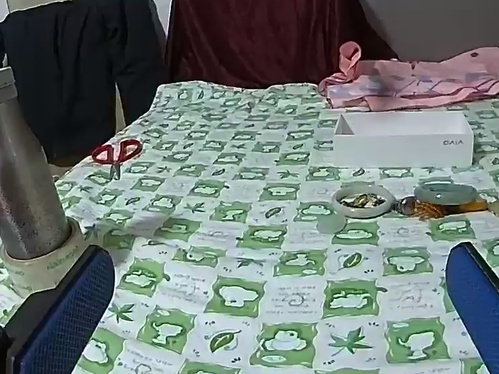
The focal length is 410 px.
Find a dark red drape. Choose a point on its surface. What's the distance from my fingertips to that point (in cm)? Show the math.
Where the fingertips would meet: pixel (280, 240), depth ≈ 13.1 cm
Dark red drape: pixel (270, 25), depth ≈ 95.7 cm
Ahead = object depth - fingertip depth = 95.7 - 13.1 = 82.6 cm
Right of the fingertips ≈ -2.7 cm
Down from the fingertips ≈ -28.8 cm
Total distance = √(ahead² + right² + down²) = √(82.6² + (-2.7)² + (-28.8)²) = 87.5 cm
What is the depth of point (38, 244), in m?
0.32
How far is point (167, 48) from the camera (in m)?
1.02
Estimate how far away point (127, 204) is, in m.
0.49
